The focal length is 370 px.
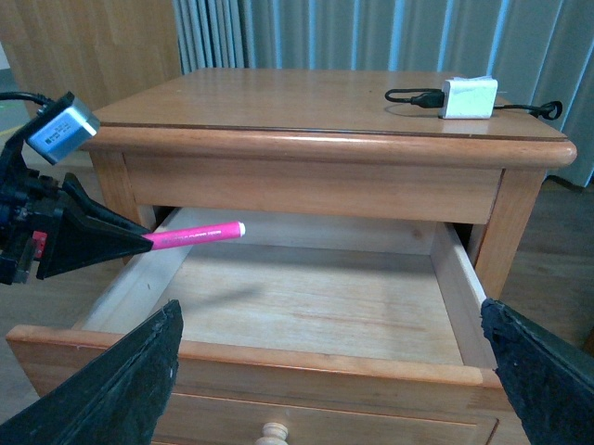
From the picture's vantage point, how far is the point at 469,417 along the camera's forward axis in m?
0.24

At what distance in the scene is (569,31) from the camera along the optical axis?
3.306 ft

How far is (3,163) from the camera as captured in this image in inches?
8.93

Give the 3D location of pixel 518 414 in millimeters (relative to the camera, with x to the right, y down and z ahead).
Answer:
(52, 45, 87)

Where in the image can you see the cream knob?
[276,433]

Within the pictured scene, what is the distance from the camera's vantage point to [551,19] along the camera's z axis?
1.00m

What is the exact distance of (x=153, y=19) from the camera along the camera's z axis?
120.7 centimetres

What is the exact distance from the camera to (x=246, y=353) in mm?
238

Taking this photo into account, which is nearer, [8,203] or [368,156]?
[8,203]

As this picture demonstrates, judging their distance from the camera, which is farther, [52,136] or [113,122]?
[113,122]

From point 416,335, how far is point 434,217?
12.5 centimetres

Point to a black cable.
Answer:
[429, 99]

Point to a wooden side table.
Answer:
[324, 139]

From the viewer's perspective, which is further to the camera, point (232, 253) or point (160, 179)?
point (232, 253)

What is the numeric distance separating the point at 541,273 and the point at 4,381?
1.20 metres

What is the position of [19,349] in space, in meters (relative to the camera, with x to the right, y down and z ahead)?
(-0.192, 0.085, 0.253)

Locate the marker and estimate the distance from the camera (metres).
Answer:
(195,233), 0.313 metres

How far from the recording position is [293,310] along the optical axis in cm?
41.7

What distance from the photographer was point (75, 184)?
0.28m

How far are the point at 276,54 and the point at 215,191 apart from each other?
3.178 ft

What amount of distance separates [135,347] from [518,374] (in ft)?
0.28
